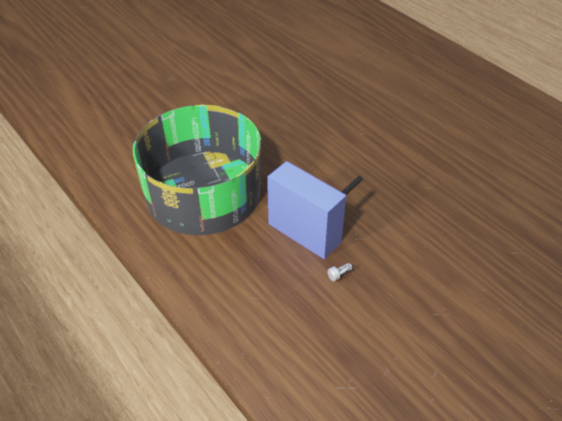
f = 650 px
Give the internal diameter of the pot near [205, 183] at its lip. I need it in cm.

18.5

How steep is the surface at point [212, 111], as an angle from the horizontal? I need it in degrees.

89

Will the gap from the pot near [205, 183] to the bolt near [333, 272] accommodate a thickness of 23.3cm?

No

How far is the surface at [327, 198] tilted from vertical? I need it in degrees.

90

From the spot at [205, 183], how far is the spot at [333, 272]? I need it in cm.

27.1

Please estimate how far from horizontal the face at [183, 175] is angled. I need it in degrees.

0

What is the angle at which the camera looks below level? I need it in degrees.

47

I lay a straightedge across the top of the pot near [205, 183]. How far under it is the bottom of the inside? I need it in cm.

9.6

